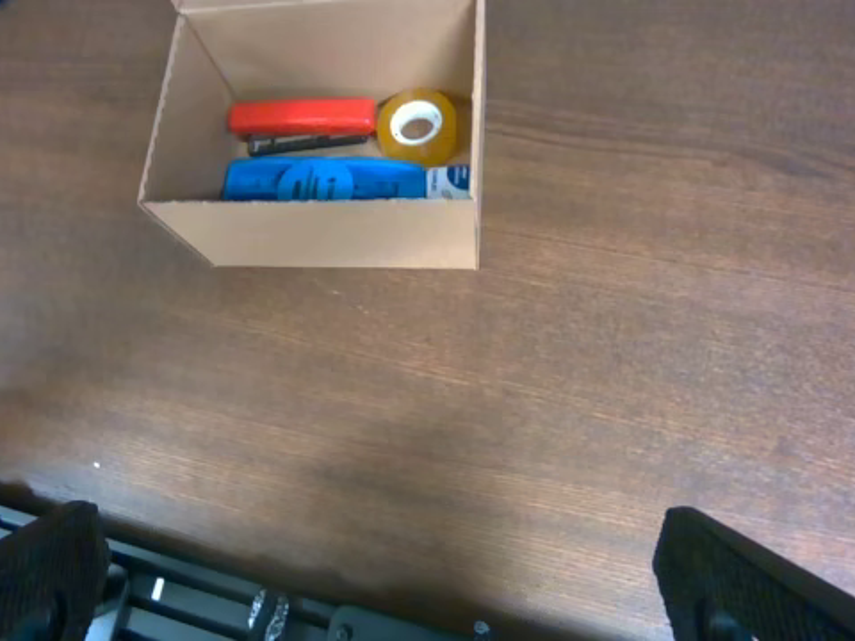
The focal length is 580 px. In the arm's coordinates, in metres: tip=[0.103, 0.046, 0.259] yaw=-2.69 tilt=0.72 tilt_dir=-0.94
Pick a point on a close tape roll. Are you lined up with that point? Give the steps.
Close tape roll: pixel (417, 123)
Where the gripper would land if it went straight down: (455, 495)
Gap right in the image ≈ -0.020 m
Gap up in the image ≈ 0.260 m
Image right, in the arm's axes = (cos(yaw), sin(yaw)) = (cos(-2.69), sin(-2.69)) = (-0.900, -0.436)
Image up, in the arm's axes = (-sin(yaw), cos(yaw)) = (0.436, -0.900)
Move = gap right · image right + gap up · image up = -0.020 · (-0.900, -0.436) + 0.260 · (0.436, -0.900) = (0.131, -0.225) m
Target = tip + move = (0.103, 0.046) + (0.131, -0.225) = (0.234, -0.179) m
Length of the move = √(0.131² + (-0.225)²) = 0.260 m
Lined up (within 0.02 m)? 0.260 ≥ 0.02, so no
